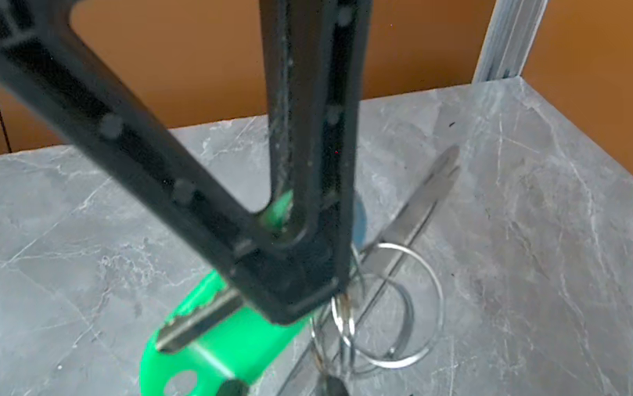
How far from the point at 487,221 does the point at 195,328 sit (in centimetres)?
47.7

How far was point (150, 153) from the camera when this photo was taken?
72mm

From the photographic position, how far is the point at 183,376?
99mm

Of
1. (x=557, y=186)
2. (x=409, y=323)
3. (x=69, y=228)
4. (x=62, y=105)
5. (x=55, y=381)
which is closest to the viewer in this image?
(x=62, y=105)

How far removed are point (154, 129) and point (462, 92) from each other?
0.660 meters

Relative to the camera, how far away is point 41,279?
43.0 cm

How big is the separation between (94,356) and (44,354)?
0.036m

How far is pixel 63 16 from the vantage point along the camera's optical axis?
0.059 metres

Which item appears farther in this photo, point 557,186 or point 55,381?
point 557,186

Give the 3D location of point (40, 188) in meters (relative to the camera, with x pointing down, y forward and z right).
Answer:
(-0.011, 0.492, -0.266)

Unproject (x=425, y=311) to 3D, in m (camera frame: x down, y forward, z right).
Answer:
(0.082, 0.459, 0.086)

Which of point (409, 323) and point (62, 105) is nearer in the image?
point (62, 105)

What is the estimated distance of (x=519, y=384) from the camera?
1.401ft

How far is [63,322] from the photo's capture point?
1.341 feet

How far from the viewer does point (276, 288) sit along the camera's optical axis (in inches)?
3.61

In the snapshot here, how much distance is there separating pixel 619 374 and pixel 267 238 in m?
0.442

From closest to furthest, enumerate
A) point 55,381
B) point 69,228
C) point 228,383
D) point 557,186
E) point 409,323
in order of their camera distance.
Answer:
1. point 228,383
2. point 55,381
3. point 409,323
4. point 69,228
5. point 557,186

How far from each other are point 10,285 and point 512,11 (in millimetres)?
629

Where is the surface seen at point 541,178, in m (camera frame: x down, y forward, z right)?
(-0.024, 0.587, 0.238)

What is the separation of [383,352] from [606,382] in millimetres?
167

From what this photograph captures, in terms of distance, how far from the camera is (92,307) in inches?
16.51

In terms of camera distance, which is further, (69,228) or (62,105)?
(69,228)

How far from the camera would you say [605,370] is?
44.5 cm
